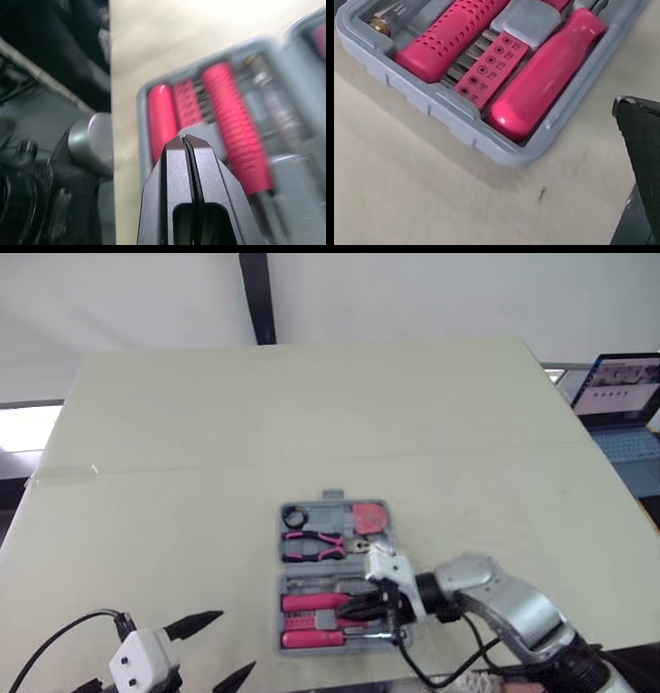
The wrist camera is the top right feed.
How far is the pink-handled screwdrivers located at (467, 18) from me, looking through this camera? The range from the camera to the pink-handled screwdrivers located at (467, 18) is 22.1 centimetres.
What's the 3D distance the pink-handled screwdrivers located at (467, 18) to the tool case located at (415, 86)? The straight-line distance between the pink-handled screwdrivers located at (467, 18) and the tool case located at (415, 86) is 5.3 centimetres.
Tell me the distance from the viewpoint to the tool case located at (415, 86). Along the camera's viewing axis, the tool case located at (415, 86) is 19.0 centimetres out.
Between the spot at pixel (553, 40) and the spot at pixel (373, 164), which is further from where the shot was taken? Checking the spot at pixel (373, 164) against the spot at pixel (553, 40), the farther from the camera turns out to be the spot at pixel (553, 40).
